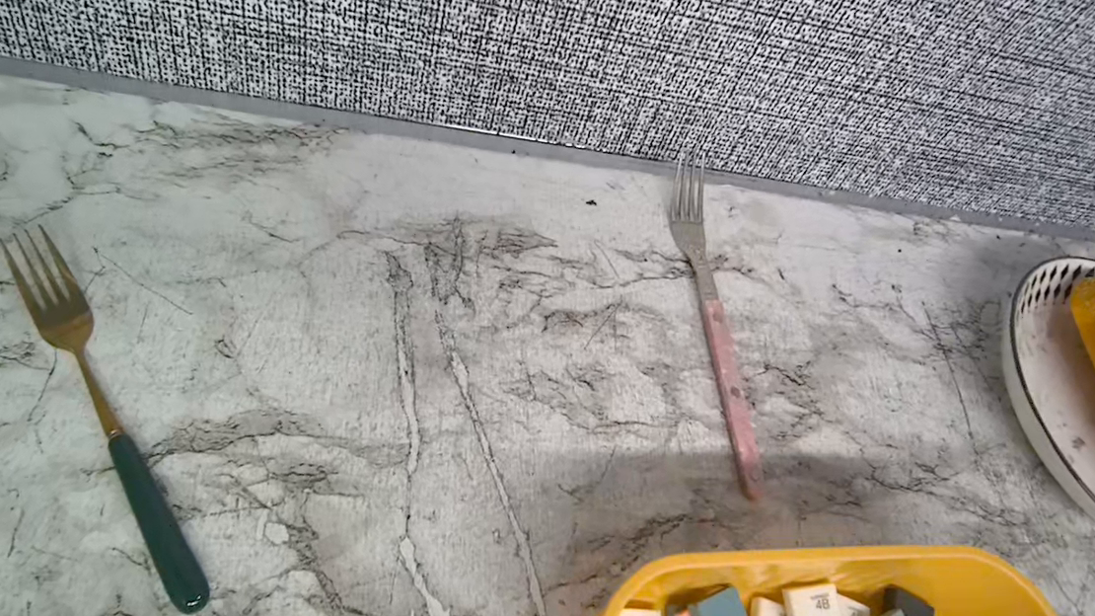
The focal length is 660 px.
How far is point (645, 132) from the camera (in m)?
0.472
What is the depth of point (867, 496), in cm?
38.6
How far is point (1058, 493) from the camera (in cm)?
41.9
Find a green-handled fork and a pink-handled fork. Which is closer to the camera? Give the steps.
Green-handled fork: at (149, 502), depth ≈ 29.2 cm
Pink-handled fork: at (729, 379), depth ≈ 39.2 cm
Depths: 29.2 < 39.2
Answer: green-handled fork
